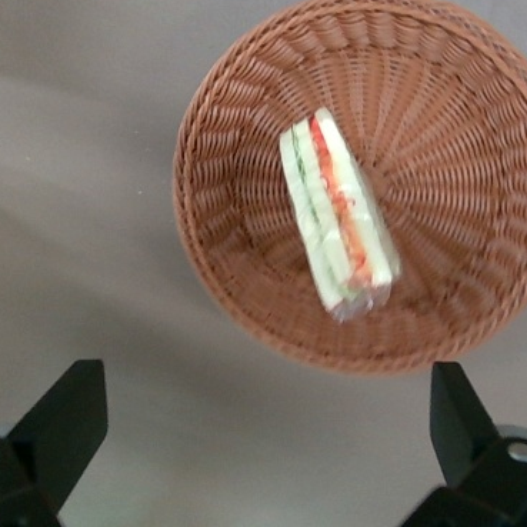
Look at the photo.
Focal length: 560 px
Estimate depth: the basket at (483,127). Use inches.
17.1in
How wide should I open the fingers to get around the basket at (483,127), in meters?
0.288m
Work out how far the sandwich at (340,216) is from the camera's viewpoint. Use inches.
14.6in
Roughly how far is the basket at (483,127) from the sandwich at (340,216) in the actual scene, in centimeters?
14.7cm
